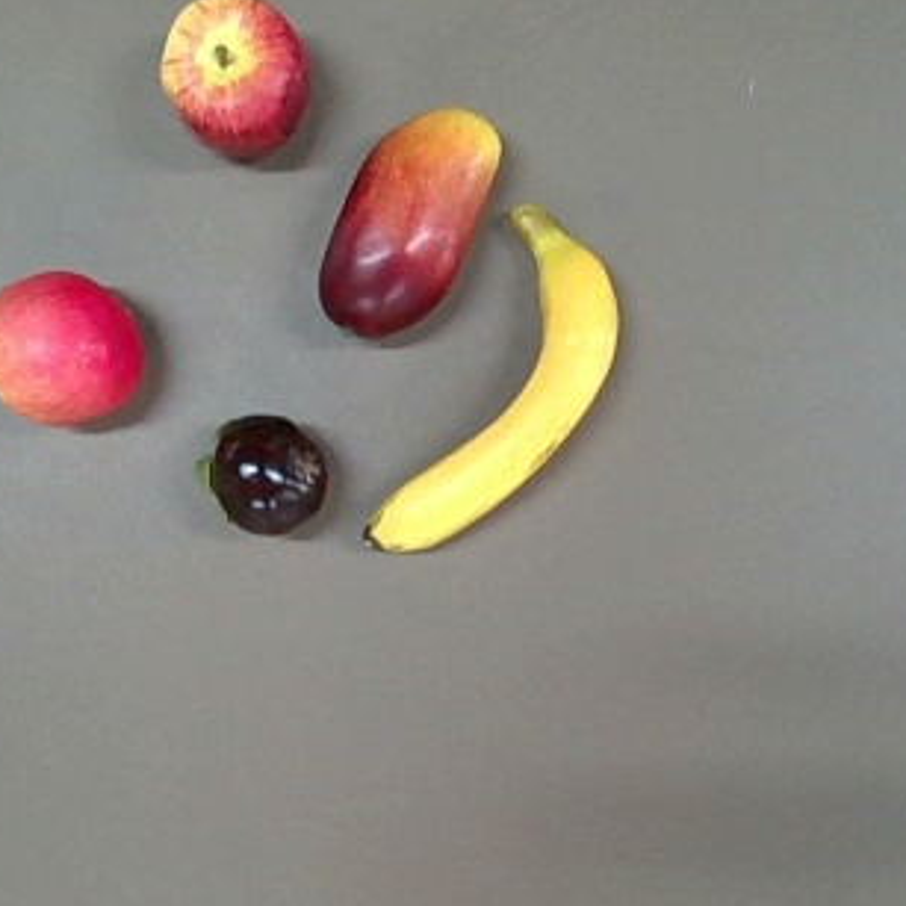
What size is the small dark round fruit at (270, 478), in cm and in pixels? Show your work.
Physical size ≈ 6.1 cm
Endpoints: (230, 421), (300, 520)
Size in the image = √((300 - 230)² + (520 - 421)²) = 121 px
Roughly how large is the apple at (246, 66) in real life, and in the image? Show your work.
Physical size ≈ 6.9 cm
Endpoints: (177, 113), (297, 33)
Size in the image = √((297 - 177)² + (113 - 33)²) = 144 px
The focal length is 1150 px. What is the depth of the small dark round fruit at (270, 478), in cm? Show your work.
Depth = focal length × physical size / size in the image = 1150 × 6.1 / 121 = 58.0 cm
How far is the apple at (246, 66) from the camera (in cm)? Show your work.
Depth = focal length × physical size / size in the image = 1150 × 6.9 / 144 = 55.1 cm
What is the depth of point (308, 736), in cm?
63.1
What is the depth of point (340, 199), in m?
0.60
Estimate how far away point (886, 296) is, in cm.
59.7
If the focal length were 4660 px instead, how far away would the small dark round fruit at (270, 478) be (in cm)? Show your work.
Depth = focal length × physical size / size in the image = 4660 × 6.1 / 121 = 234.9 cm
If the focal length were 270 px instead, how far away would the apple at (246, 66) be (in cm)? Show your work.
Depth = focal length × physical size / size in the image = 270 × 6.9 / 144 = 12.9 cm
